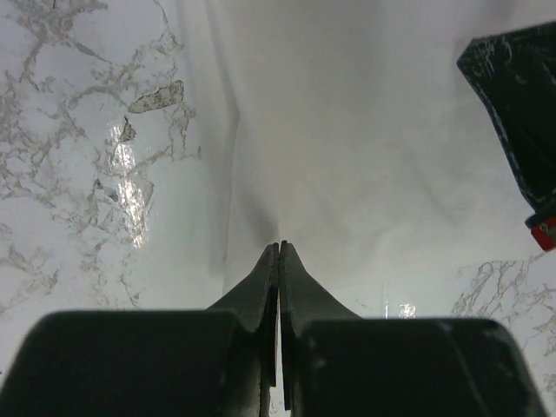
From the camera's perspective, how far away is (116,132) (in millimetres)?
154

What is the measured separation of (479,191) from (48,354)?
8.49 inches

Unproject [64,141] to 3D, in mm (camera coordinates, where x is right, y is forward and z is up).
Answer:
(-97, 150, 31)

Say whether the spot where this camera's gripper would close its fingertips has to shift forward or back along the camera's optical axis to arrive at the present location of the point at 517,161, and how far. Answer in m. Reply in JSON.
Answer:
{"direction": "back", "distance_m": 0.031}

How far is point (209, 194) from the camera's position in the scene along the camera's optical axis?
172 mm

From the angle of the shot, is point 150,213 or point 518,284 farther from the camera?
point 518,284

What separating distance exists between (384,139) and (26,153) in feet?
0.556

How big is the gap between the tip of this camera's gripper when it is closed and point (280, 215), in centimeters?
3.7

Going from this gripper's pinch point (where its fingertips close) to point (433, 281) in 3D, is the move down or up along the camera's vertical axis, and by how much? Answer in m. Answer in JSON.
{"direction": "down", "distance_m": 0.029}

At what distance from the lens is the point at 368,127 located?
175 millimetres

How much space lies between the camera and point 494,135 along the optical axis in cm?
18.5

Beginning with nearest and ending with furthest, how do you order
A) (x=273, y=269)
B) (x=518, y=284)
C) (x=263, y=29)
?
(x=273, y=269), (x=263, y=29), (x=518, y=284)

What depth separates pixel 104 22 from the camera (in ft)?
0.460

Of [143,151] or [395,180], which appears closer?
[143,151]

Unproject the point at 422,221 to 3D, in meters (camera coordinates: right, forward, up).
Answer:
(0.082, 0.199, -0.007)

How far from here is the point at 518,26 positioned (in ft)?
0.560

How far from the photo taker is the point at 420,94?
0.173m

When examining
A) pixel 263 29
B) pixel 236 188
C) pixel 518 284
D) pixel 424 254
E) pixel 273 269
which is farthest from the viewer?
pixel 518 284

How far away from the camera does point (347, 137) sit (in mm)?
175

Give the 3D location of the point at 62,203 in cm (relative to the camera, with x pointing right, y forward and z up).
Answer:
(-10.3, 15.8, 0.3)

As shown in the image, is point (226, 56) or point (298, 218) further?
point (298, 218)

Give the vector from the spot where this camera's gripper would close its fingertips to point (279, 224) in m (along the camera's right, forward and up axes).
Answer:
(0.000, 0.035, 0.011)

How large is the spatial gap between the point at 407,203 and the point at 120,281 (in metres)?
0.161

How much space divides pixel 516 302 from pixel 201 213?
23.3 cm

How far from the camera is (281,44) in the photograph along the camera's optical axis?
0.514 ft

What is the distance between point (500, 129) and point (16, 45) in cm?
19.4

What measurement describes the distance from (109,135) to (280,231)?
0.313 feet
